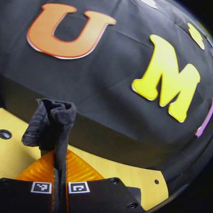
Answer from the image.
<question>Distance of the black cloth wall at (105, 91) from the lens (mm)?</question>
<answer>381</answer>
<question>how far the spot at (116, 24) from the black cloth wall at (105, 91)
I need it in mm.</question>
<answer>294</answer>
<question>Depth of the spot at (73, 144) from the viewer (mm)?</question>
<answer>447</answer>
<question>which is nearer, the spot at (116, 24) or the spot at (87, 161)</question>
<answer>spot at (116, 24)</answer>
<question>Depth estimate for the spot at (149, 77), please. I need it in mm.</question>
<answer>397</answer>
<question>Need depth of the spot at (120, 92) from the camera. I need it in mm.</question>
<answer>389</answer>
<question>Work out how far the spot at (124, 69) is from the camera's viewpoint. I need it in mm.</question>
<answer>377</answer>
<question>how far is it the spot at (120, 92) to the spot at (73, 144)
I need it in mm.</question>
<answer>298</answer>
